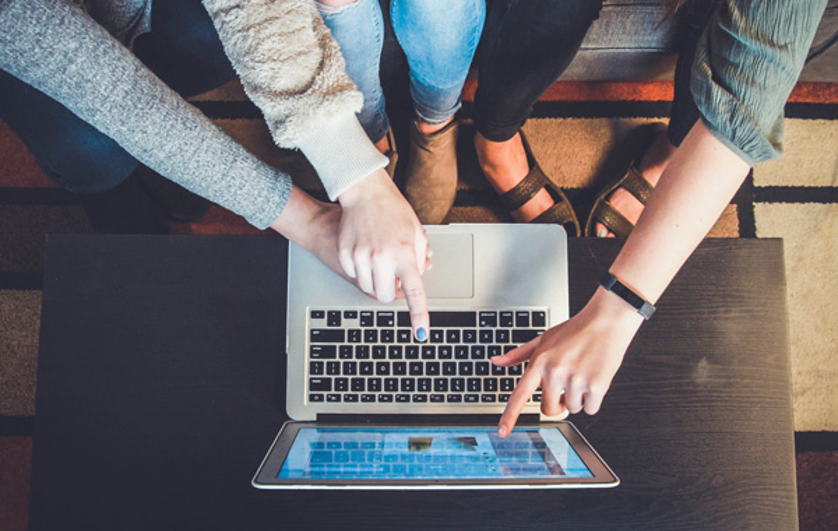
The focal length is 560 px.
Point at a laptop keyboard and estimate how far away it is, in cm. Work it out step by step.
Location: (414, 362)
Endpoints: (310, 359), (545, 329)
Size in pixels = √((545 - 310)² + (359 - 329)²) = 237 px
Real size ≈ 25.6 cm
Depth = focal length × real size / size in pixels = 560 × 25.6 / 237 = 60.5 cm
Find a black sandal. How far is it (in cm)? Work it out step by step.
Location: (625, 180)
Endpoints: (595, 236), (650, 123)
Size in pixels = √((650 - 595)² + (236 - 123)²) = 126 px
Real size ≈ 21.6 cm
Depth = focal length × real size / size in pixels = 560 × 21.6 / 126 = 96.0 cm
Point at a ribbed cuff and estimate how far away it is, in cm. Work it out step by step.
Location: (341, 154)
Endpoints: (316, 132), (365, 176)
Size in pixels = √((365 - 316)² + (176 - 132)²) = 66 px
Real size ≈ 6.6 cm
Depth = focal length × real size / size in pixels = 560 × 6.6 / 66 = 56.0 cm
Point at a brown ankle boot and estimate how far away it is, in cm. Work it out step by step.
Location: (432, 172)
Endpoints: (428, 224), (436, 132)
Size in pixels = √((436 - 428)² + (224 - 132)²) = 92 px
Real size ≈ 15.4 cm
Depth = focal length × real size / size in pixels = 560 × 15.4 / 92 = 93.7 cm
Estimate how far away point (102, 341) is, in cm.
61.6
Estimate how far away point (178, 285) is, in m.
0.619
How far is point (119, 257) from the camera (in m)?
0.617
